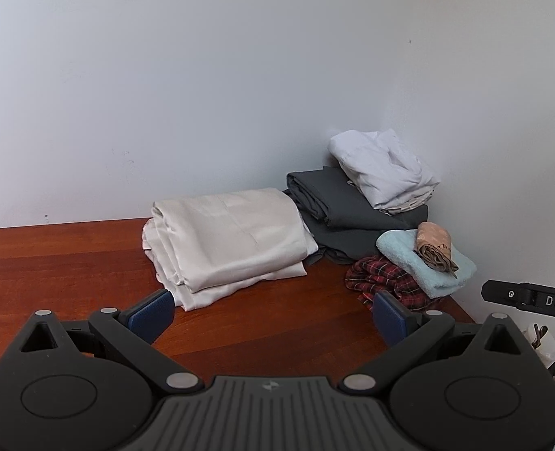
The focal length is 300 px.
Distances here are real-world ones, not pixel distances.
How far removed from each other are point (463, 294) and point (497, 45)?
0.584 m

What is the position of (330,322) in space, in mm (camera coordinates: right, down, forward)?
(93, 170, 501)

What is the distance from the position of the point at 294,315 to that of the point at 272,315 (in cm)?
3.9

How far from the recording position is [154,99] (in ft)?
1.640

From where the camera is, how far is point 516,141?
45.7cm

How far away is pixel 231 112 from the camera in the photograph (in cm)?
58.4

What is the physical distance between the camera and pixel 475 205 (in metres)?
0.567

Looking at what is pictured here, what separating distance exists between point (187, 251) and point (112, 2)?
0.467 m

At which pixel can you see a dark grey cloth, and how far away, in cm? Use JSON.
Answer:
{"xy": [333, 203], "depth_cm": 55.9}

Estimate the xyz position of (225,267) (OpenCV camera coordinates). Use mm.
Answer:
(-82, 67, 469)

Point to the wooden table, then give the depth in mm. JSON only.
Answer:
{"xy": [57, 264], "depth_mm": 446}

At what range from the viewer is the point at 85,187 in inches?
20.75

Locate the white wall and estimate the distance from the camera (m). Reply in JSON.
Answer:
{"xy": [159, 70], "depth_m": 0.472}

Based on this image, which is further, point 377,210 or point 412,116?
point 412,116

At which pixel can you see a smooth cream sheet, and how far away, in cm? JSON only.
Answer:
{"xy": [228, 240], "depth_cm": 50.7}

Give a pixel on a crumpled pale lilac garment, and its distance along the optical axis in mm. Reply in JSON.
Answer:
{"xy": [386, 169], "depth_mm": 595}

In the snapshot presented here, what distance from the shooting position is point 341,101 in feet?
2.225

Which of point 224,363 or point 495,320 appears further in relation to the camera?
point 224,363

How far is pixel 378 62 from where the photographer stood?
2.141 feet

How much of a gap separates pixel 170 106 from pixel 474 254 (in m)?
0.723

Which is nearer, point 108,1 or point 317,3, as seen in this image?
point 108,1

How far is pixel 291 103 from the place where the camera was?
0.629 metres
